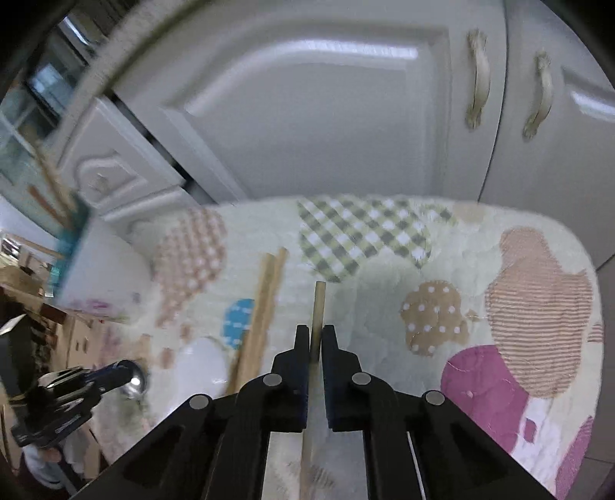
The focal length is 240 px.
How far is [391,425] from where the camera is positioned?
53 millimetres

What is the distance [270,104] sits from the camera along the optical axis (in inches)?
7.99

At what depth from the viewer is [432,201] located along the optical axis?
0.557 ft

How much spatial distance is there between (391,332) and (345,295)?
0.04 m

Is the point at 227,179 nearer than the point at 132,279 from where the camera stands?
No

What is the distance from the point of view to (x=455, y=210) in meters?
0.16

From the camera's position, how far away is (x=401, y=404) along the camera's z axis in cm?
6.7

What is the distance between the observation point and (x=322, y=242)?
0.608 ft

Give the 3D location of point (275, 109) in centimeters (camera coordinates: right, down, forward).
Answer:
(-3.7, -17.6, 21.0)

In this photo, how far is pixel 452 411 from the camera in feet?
0.18

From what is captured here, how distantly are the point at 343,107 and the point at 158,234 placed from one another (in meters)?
0.28

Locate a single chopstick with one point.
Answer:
(318, 308)

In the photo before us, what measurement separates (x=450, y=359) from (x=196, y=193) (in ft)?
1.41

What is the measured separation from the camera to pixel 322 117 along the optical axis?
21.1 centimetres

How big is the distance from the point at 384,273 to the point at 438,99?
7.05 inches

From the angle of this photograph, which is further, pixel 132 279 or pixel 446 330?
pixel 132 279

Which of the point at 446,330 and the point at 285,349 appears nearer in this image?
the point at 446,330

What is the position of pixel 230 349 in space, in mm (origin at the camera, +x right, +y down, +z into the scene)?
(-64, 60, 174)
